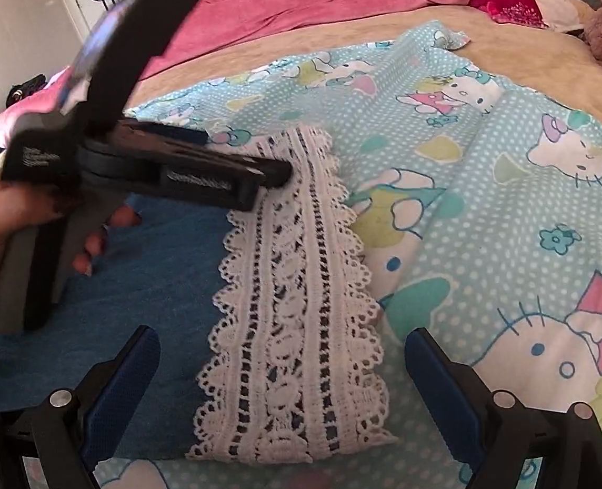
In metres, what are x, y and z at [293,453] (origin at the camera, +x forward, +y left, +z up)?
(0.084, 0.001, -0.064)

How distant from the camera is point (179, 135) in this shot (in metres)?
0.237

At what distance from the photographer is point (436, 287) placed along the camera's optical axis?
0.124 m

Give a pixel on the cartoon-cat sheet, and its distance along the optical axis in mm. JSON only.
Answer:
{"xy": [522, 223], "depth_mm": 137}

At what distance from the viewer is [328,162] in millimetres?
183

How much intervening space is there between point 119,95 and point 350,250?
12.4 cm

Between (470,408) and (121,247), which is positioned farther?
(121,247)

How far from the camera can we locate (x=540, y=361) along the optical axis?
95mm

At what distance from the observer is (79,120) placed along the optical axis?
0.106 m

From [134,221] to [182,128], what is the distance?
0.296 feet

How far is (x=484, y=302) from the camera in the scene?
0.116 metres

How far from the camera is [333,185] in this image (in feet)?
0.552

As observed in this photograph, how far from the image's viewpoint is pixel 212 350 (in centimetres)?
12.4

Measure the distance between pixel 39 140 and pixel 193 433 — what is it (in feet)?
0.429

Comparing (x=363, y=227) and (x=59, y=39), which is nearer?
(x=363, y=227)

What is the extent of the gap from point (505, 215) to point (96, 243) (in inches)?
8.99

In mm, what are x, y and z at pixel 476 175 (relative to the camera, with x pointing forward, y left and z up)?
(163, -101, 39)

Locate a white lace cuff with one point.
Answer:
(294, 319)

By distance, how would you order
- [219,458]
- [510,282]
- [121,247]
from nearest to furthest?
[219,458] < [510,282] < [121,247]
